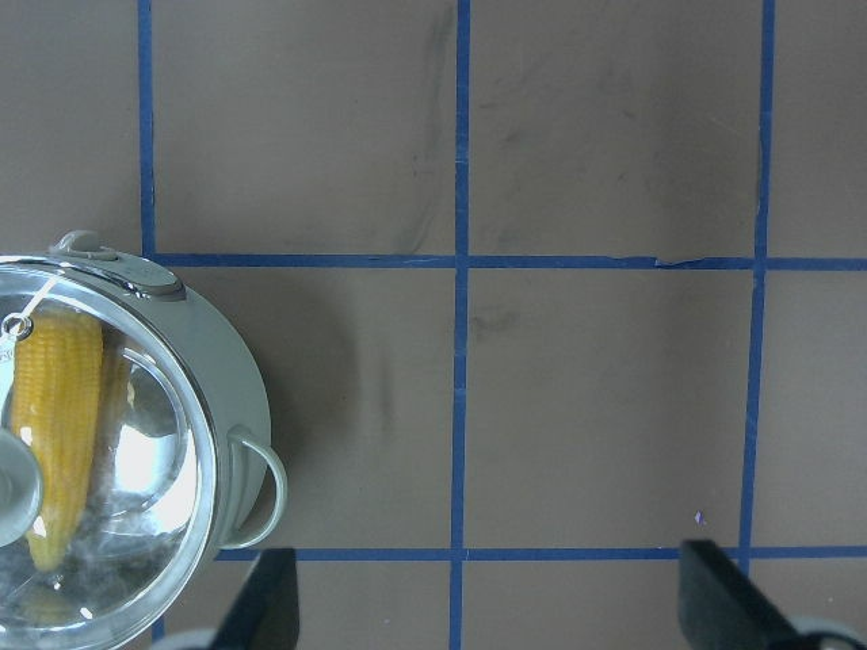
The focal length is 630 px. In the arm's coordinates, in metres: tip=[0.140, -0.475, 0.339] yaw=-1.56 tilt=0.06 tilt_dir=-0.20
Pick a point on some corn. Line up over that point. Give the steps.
Corn: pixel (58, 359)
Spot straight below the gripper: (448, 385)
Error right in the picture ~ -0.249 m
Error up in the picture ~ 0.033 m
Picture right, in the arm's axes = (cos(yaw), sin(yaw)) = (cos(-1.56), sin(-1.56)) = (0.011, -1.000)
Picture up, in the arm's axes = (-sin(yaw), cos(yaw)) = (1.000, 0.011)
Move = error right * picture right + error up * picture up = -0.249 * (0.011, -1.000) + 0.033 * (1.000, 0.011) = (0.030, 0.249) m
New position = tip + move = (0.140, -0.475) + (0.030, 0.249) = (0.170, -0.226) m
Distance to move = sqrt(0.030**2 + 0.249**2) = 0.251 m
Already lined up (within 0.02 m)? 0.251 >= 0.02, so no
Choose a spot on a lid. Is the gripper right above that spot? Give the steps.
Lid: pixel (106, 446)
Spot straight below the gripper: (448, 385)
Error right in the picture ~ -0.235 m
Error up in the picture ~ -0.029 m
Picture right, in the arm's axes = (cos(yaw), sin(yaw)) = (cos(-1.56), sin(-1.56)) = (0.011, -1.000)
Picture up, in the arm's axes = (-sin(yaw), cos(yaw)) = (1.000, 0.011)
Move = error right * picture right + error up * picture up = -0.235 * (0.011, -1.000) + (-0.029) * (1.000, 0.011) = (-0.032, 0.235) m
New position = tip + move = (0.140, -0.475) + (-0.032, 0.235) = (0.108, -0.240) m
Distance to move = sqrt((-0.032)**2 + 0.235**2) = 0.237 m
Lined up (within 0.02 m)? 0.237 >= 0.02, so no
